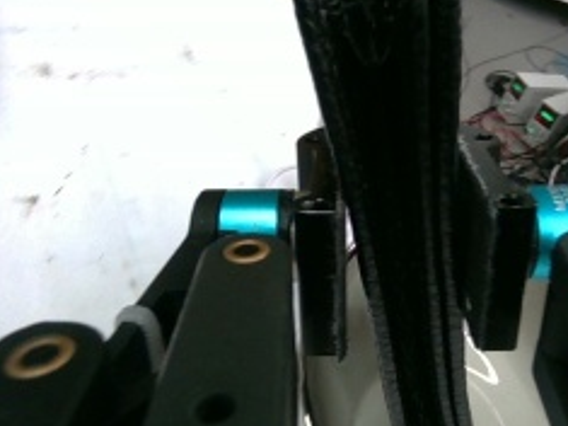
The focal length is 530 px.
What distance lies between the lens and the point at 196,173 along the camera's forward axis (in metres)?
0.325

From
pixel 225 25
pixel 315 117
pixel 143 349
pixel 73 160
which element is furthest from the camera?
pixel 225 25

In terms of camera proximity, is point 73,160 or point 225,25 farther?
point 225,25

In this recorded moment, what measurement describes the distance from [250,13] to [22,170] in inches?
10.13

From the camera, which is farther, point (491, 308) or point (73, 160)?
point (73, 160)

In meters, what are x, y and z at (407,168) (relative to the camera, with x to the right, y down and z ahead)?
(0.018, -0.007, 0.075)

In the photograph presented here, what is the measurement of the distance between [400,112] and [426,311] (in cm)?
3.3

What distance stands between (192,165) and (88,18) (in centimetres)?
18.0

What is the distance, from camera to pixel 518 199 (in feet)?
0.262

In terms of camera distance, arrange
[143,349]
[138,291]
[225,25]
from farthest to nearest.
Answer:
[225,25]
[138,291]
[143,349]

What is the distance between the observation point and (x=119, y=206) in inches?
11.73

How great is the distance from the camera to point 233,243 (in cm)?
7.7

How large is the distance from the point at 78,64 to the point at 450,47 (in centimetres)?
36.1

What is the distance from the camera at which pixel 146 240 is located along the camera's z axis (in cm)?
28.4

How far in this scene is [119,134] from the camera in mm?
337

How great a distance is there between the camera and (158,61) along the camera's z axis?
399 millimetres

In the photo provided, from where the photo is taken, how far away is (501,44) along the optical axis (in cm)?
212.7

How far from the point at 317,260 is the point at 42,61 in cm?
35.0

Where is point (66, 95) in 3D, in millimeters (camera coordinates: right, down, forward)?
(-137, -75, 353)

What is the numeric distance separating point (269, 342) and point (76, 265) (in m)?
0.232

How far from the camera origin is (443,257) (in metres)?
0.079

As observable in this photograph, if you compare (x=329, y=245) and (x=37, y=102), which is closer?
(x=329, y=245)

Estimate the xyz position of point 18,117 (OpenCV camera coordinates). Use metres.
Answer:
(-0.156, -0.057, 0.333)
